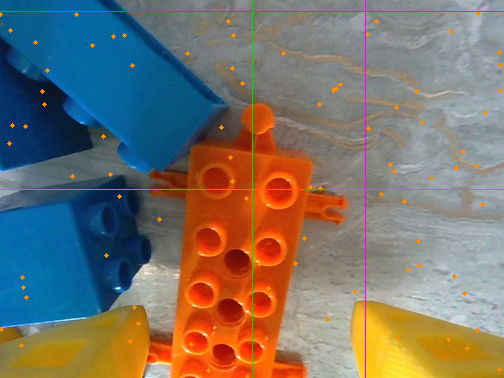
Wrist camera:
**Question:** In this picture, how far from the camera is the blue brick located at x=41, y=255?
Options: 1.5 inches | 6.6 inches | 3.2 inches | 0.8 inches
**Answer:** 3.2 inches

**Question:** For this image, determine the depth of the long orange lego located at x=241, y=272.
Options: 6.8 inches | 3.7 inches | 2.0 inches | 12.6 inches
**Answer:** 3.7 inches

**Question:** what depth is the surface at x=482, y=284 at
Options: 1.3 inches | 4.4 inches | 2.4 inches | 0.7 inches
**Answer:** 4.4 inches

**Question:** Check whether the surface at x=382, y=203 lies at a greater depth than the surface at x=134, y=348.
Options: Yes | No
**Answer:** Yes

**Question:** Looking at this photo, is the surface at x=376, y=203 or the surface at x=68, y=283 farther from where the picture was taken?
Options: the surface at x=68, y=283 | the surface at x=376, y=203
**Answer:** the surface at x=376, y=203

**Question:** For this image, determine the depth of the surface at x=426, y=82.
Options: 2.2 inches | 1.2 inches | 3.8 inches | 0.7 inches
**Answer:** 3.8 inches

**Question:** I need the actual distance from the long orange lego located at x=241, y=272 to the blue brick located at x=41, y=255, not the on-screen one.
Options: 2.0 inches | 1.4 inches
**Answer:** 2.0 inches

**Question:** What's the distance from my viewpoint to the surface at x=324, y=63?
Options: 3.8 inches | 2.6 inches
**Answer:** 3.8 inches

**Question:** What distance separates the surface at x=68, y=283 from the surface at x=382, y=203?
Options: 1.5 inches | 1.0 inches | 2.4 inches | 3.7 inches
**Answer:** 3.7 inches

